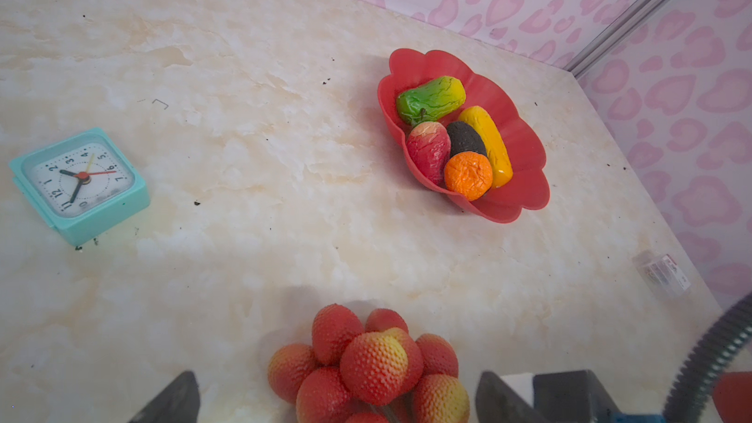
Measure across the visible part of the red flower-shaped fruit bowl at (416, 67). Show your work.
Physical size ~ 24.4 cm
Edge pixels: (399, 48), (518, 216)
Size in the image = sqrt((518 - 399)**2 + (216 - 48)**2) = 206 px
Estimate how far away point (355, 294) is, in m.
0.288
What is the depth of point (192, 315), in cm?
23.2
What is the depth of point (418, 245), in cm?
34.0
